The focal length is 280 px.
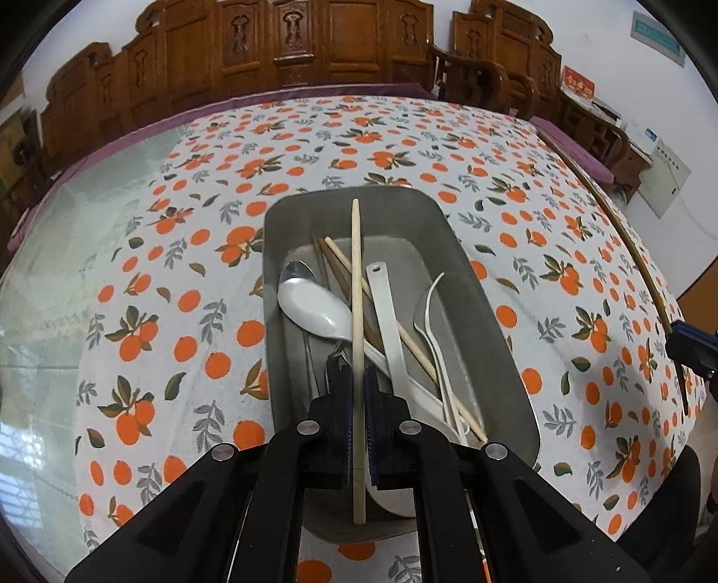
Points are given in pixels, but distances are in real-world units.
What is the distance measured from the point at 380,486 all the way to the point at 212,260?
0.730 ft

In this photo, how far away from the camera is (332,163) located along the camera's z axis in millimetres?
300

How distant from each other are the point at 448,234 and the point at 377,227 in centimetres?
6.8

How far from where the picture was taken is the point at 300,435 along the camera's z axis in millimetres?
75

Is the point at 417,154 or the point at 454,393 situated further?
the point at 417,154

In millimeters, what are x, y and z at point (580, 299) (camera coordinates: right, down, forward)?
(230, -6, 218)

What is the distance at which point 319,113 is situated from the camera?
0.401 metres

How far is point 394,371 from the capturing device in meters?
0.154

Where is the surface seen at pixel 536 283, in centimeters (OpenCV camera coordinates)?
(17.0, -2.1, 22.4)

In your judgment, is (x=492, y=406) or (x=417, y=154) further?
(x=417, y=154)

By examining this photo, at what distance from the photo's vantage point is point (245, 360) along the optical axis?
17.4 cm

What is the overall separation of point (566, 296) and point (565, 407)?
11.5 centimetres

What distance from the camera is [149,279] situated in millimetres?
204

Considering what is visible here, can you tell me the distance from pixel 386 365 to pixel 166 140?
57.7cm

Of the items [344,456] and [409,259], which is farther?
[409,259]

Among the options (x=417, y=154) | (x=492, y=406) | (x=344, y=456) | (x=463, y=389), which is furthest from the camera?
(x=417, y=154)

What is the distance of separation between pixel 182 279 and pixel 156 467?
155 millimetres

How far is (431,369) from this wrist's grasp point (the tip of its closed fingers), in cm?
6.3

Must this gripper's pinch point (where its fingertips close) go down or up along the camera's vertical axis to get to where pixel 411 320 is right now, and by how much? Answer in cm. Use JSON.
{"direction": "up", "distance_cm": 2.4}

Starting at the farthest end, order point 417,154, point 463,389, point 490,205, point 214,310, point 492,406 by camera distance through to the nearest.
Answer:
point 417,154
point 490,205
point 214,310
point 463,389
point 492,406

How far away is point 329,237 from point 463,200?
16.4cm

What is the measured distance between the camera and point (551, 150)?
1.440 feet

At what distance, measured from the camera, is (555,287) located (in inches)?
8.79

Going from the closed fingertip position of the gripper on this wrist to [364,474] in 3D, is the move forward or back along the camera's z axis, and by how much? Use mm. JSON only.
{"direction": "back", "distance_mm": 23}

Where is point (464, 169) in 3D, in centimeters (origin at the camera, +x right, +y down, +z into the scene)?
(14.1, -18.1, 31.8)

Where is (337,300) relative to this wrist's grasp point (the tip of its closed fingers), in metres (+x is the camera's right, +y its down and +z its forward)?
(-0.013, -0.038, 0.043)

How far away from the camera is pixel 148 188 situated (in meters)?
0.281
